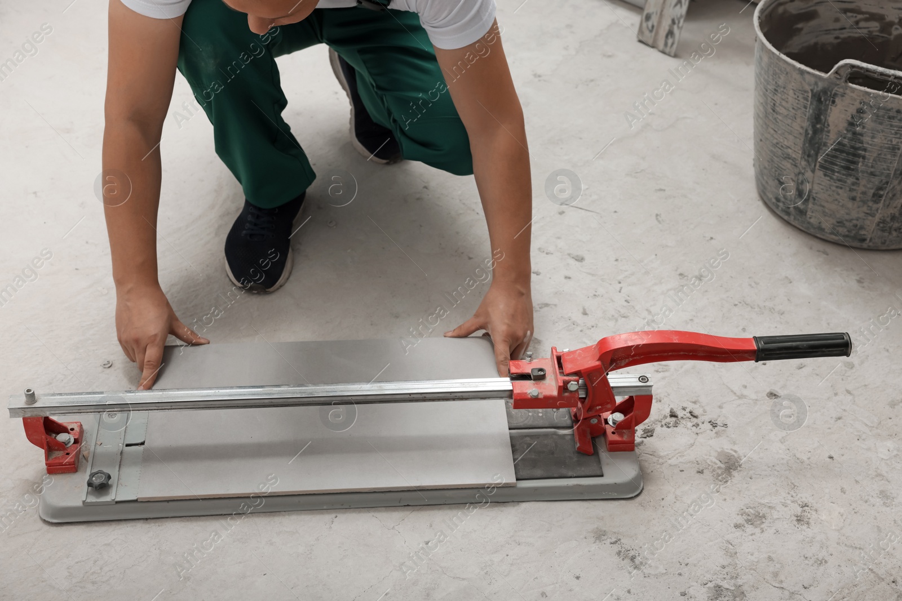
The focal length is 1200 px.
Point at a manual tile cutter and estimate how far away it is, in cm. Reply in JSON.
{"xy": [527, 387], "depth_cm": 128.7}
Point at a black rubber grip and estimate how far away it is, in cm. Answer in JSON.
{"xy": [802, 346], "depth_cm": 127.7}
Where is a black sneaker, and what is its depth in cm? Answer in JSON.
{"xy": [362, 120], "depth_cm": 177.3}
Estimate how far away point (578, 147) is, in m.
1.836
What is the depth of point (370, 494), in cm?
133.4
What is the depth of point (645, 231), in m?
1.689
